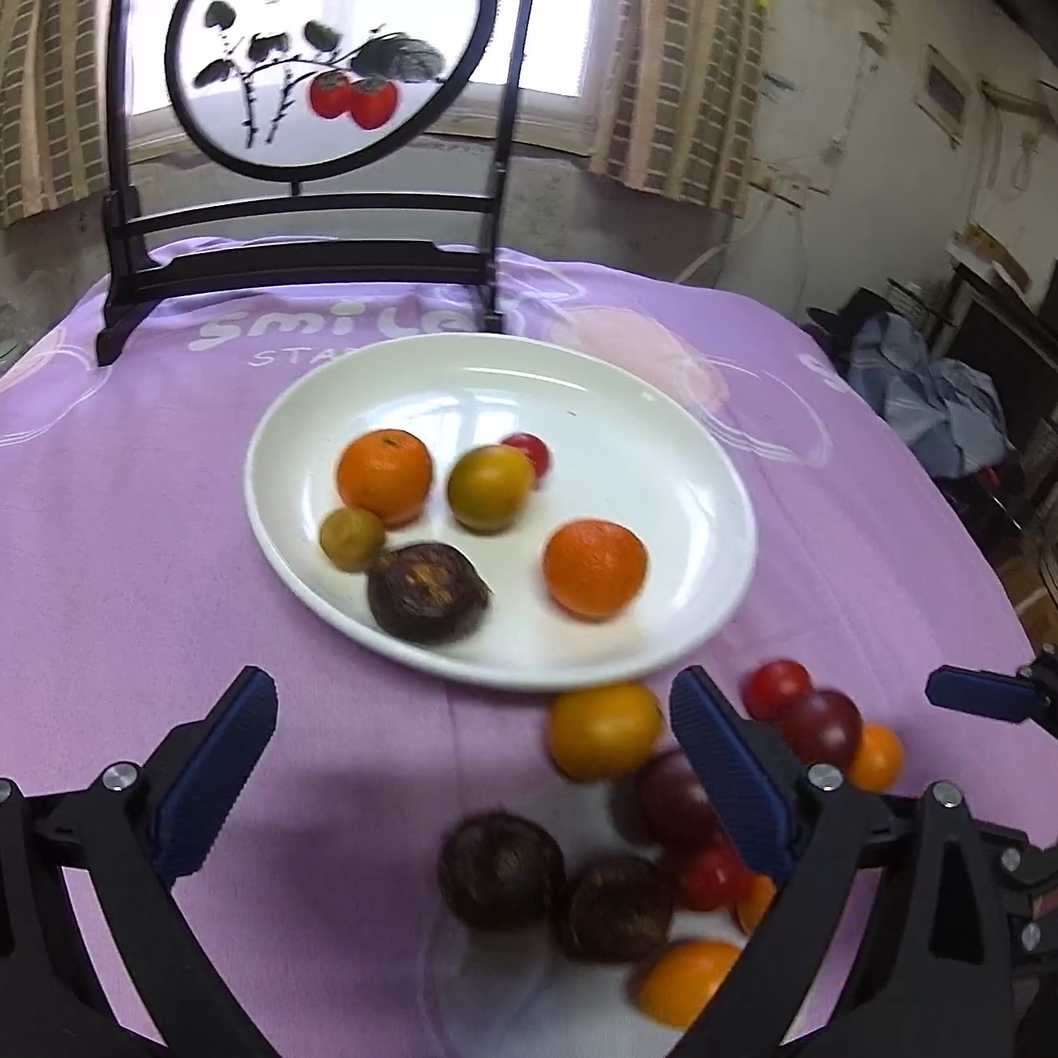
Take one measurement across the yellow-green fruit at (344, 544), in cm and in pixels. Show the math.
True span ≈ 2.6 cm
Endpoints: (332, 563), (368, 511)
Span in the image = sqrt((368 - 332)^2 + (563 - 511)^2) = 63 px
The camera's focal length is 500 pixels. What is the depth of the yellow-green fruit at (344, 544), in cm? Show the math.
Distance = focal length * true span / span in the image = 500 * 2.6 / 63 = 20.6 cm
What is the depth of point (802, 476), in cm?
31.4
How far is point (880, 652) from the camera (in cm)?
21.9
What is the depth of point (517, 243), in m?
0.960
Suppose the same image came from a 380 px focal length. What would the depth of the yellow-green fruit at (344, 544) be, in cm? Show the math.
Distance = focal length * true span / span in the image = 380 * 2.6 / 63 = 15.7 cm
